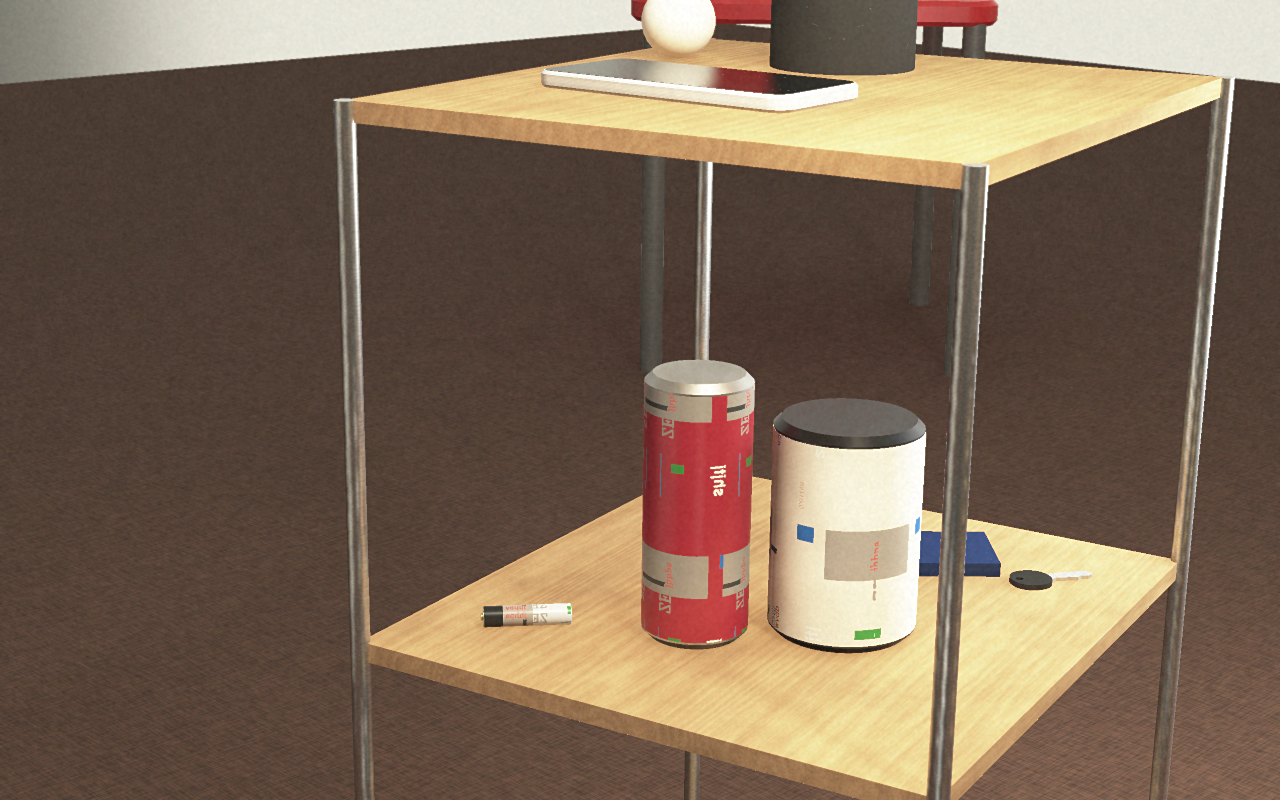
distance from camera to the key located at <1043, 579>? No need to be exact. Tell me briefly. Answer: Roughly 4 feet from the viewpoint.
The phone located at <701, 85> or the spot at pixel <1062, 430>: which one is nearer the camera? Tell me briefly. Answer: The phone located at <701, 85> is closer to the camera.
How far is the phone located at <701, 85> from the key located at <1043, 579>? No need to be exact. Tell me briefly. Answer: Just about 1 foot.
Of the can located at <697, 502> and the spot at pixel <1147, 548>, which one is farther from the camera? Tell me briefly. Answer: Probably the spot at pixel <1147, 548>.
Camera-to-spot at pixel <461, 774> range? No need to be exact. Tell me briefly. Answer: Around 5 feet.
Estimate how far from the lens the spot at pixel <1098, 687> is. No need to be exact. Tell me briefly. Answer: The depth is 5 feet.
Is the spot at pixel <1053, 748> nearer than 9 feet to the camera or not? Answer: Yes
Please estimate how far the can located at <697, 502> lies from the spot at pixel <1053, 748>. No need to be exact. Tell me briefly. Answer: Best guess: 2 feet.
